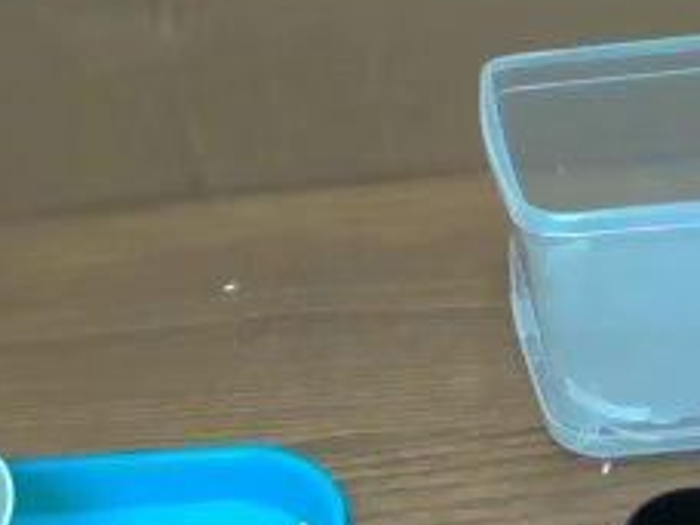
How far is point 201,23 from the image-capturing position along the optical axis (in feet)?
1.972

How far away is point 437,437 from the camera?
0.412m

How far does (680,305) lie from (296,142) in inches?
13.31

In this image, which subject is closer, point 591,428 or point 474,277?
point 591,428

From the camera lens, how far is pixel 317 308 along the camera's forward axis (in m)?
0.517

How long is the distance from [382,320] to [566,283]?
166mm

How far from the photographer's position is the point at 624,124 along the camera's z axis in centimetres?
49.9

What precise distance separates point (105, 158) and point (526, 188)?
0.287 metres

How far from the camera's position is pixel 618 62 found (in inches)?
18.99

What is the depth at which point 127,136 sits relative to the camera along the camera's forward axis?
64.6cm

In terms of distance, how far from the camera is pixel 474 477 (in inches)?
15.25

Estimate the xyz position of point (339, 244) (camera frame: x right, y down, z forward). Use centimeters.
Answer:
(-0.5, -1.1, 57.7)

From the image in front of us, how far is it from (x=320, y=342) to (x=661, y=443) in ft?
0.577

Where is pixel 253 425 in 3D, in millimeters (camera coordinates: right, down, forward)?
(-40, 70, 437)

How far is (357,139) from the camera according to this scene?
632 mm

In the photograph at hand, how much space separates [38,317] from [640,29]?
0.380 m

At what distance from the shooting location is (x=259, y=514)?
1.249ft

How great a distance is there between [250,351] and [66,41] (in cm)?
25.0

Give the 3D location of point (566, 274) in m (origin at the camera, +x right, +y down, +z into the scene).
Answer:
(0.076, 0.004, 0.342)
